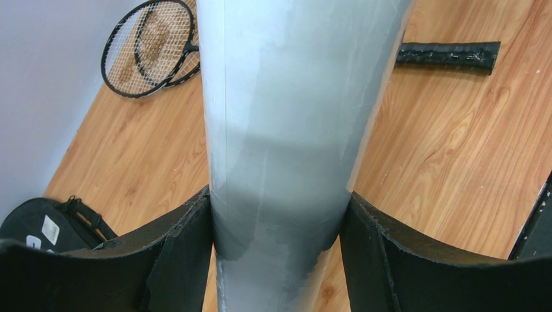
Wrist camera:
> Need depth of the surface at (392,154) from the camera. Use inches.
The surface at (392,154) is at a depth of 11.6 in.
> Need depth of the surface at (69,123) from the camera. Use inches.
The surface at (69,123) is at a depth of 23.0 in.
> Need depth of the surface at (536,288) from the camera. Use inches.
The surface at (536,288) is at a depth of 1.5 in.
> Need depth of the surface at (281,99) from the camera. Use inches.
The surface at (281,99) is at a depth of 2.8 in.
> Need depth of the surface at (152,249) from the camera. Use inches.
The surface at (152,249) is at a depth of 2.8 in.
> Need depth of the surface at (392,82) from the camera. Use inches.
The surface at (392,82) is at a depth of 12.3 in.
